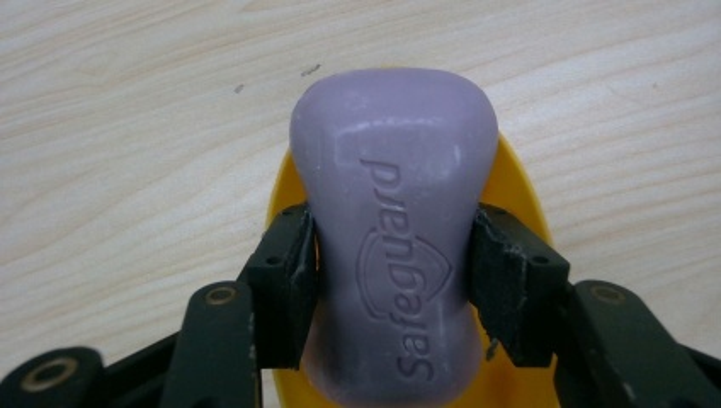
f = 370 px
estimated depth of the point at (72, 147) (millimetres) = 170
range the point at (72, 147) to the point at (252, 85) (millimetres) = 90
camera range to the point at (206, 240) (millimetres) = 161
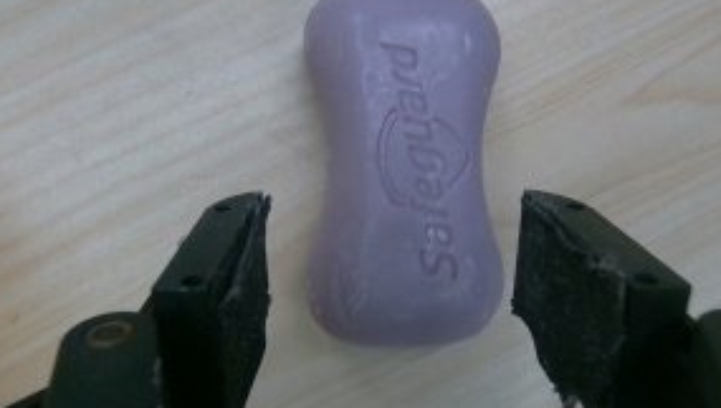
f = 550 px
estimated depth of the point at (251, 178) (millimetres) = 158
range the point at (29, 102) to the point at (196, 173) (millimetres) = 49
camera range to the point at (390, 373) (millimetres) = 164
